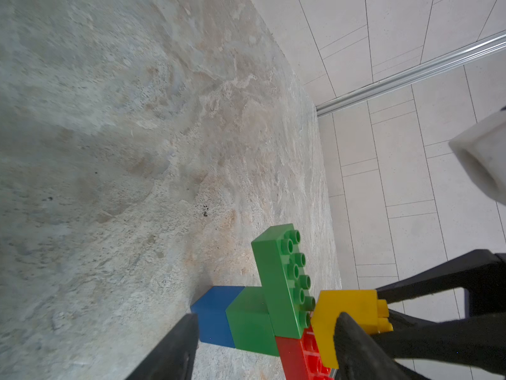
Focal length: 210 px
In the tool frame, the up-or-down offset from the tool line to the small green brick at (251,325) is 5.0 centimetres down.
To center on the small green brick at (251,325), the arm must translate left.
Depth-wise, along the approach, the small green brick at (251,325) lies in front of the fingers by 3.1 centimetres.
